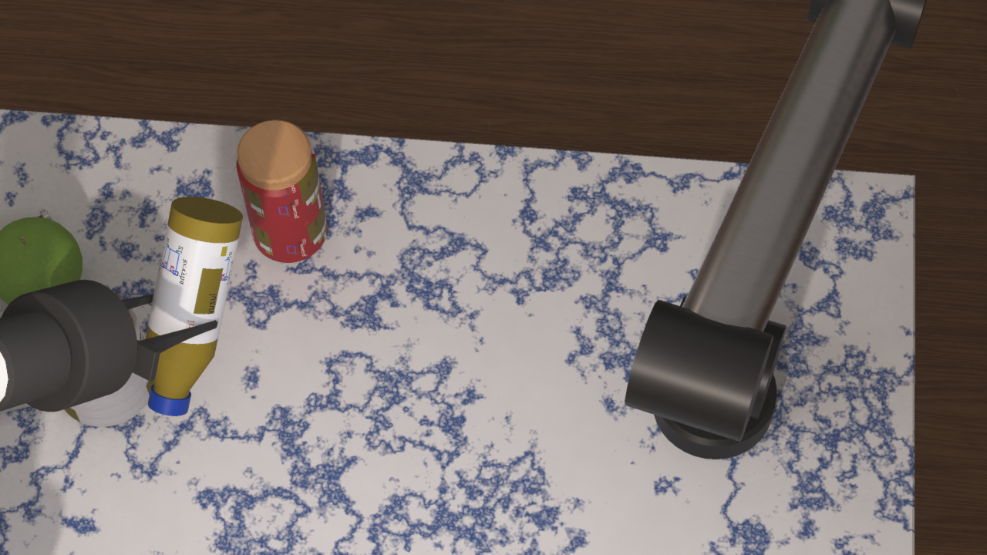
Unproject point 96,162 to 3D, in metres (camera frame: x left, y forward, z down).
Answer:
(0.349, 1.870, -0.101)

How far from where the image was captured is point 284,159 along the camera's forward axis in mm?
1707

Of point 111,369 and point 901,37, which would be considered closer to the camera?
point 111,369

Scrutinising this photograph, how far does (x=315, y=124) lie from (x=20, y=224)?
2.927 ft

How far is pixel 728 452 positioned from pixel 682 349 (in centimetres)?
31.6

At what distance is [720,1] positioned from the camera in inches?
106.44

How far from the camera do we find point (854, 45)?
157.7cm

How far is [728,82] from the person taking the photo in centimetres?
264.7

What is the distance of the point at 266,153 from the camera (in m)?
1.71

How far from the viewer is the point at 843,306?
179.5cm

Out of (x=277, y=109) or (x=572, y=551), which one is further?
(x=277, y=109)

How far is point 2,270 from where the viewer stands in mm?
1749

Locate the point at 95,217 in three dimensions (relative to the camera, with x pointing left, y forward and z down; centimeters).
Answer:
(34.5, 184.5, -5.2)

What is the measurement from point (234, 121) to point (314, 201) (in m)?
0.90

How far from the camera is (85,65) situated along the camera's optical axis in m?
2.67

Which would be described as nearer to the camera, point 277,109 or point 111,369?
point 111,369

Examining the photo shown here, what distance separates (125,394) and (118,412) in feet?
0.08
